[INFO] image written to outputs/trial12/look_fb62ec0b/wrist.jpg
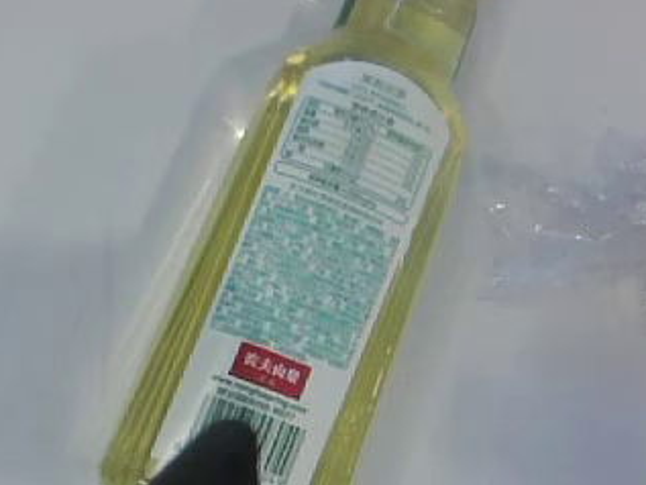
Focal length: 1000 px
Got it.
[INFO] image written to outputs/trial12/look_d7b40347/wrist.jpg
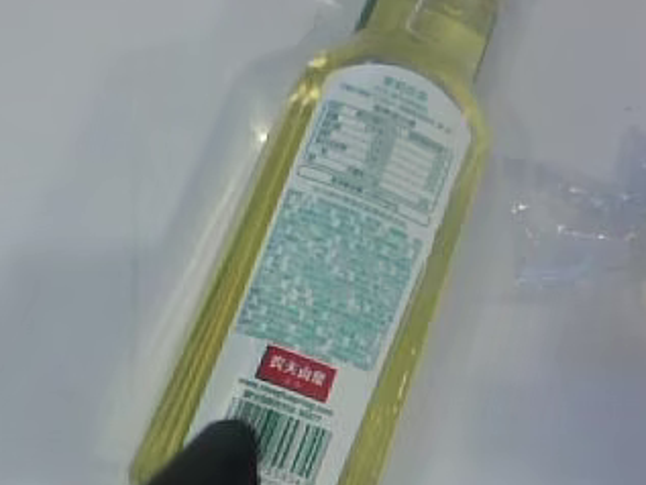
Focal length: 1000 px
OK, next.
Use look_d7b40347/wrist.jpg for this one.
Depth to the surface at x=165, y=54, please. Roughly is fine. Approximately 333 mm.
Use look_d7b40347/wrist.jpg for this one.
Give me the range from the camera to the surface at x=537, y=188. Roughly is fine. Approximately 340 mm.
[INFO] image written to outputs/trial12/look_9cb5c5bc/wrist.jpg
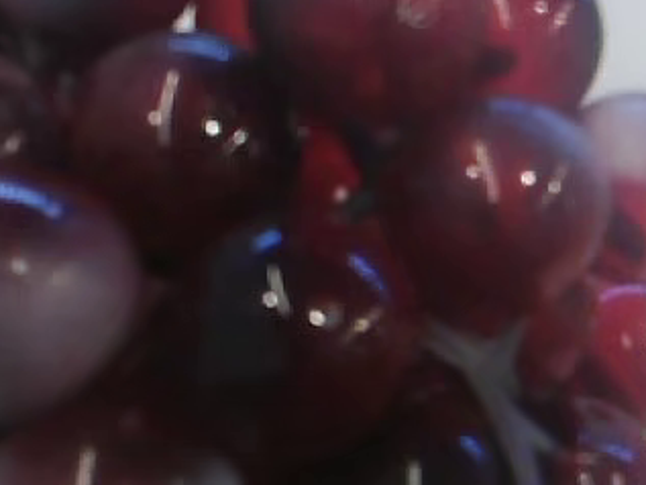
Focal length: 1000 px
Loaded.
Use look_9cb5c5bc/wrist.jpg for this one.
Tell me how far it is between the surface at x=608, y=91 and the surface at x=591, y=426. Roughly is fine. Approximately 918 mm.
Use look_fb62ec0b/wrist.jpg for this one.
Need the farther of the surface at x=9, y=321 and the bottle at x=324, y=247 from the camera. The surface at x=9, y=321.
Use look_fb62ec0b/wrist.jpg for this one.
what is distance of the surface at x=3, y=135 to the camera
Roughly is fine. Approximately 316 mm.
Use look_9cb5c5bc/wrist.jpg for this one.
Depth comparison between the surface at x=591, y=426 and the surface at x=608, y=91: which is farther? The surface at x=608, y=91.
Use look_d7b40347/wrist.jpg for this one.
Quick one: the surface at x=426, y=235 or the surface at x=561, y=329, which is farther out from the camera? The surface at x=561, y=329.
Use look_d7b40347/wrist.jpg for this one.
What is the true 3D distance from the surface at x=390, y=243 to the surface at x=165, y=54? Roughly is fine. Approximately 116 mm.
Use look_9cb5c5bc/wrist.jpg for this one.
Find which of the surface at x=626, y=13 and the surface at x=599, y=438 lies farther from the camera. The surface at x=626, y=13.
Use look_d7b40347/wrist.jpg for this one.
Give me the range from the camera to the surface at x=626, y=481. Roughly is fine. Approximately 316 mm.
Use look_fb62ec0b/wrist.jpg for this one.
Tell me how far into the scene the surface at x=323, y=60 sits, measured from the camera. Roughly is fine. Approximately 277 mm.
